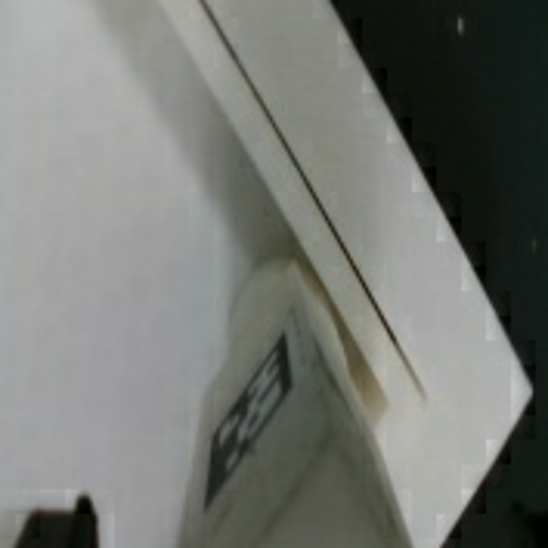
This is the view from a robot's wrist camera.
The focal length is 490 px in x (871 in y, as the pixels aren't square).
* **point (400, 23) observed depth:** 145 millimeters.
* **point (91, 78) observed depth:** 142 millimeters.
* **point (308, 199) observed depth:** 125 millimeters.
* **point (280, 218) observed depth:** 148 millimeters.
